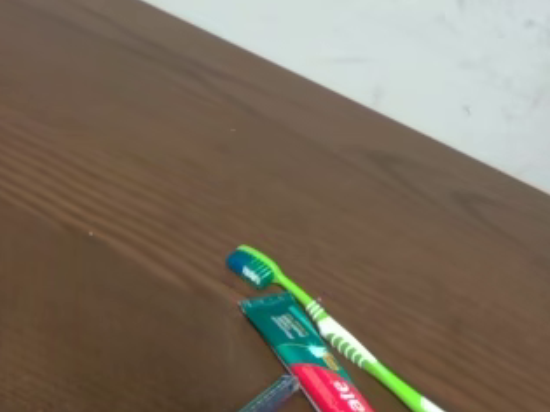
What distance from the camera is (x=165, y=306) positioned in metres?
0.303

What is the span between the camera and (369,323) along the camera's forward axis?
337mm

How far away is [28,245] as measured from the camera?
0.311 meters

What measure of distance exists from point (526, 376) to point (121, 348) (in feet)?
0.804

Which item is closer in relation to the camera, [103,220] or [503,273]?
[103,220]

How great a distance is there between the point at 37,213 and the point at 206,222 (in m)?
0.096

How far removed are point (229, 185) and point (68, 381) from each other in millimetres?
189

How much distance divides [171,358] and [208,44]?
0.396 metres

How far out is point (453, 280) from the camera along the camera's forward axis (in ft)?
1.312

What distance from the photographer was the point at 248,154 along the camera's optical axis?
45.2cm

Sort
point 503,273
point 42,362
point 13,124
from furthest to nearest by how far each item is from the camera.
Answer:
1. point 503,273
2. point 13,124
3. point 42,362

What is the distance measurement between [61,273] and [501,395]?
25.8cm

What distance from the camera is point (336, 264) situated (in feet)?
1.231

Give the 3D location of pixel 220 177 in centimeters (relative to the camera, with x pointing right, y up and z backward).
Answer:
(-3.7, 2.0, -41.5)

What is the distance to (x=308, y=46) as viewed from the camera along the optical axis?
23.24 inches

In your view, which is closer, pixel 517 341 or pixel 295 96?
pixel 517 341

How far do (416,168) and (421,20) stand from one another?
143mm

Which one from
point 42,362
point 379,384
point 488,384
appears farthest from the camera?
point 488,384

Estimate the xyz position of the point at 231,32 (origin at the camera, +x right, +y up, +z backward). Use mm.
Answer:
(-43, 180, -612)

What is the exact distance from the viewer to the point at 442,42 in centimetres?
54.3

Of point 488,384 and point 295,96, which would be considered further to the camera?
point 295,96

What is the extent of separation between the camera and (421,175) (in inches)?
20.36

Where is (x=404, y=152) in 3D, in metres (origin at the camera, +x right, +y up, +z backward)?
(0.125, 0.051, -0.542)
